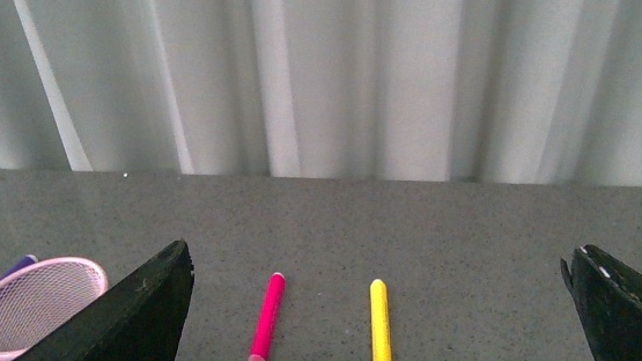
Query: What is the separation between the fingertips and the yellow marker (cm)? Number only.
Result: 34.8
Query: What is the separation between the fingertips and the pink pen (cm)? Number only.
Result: 35.5
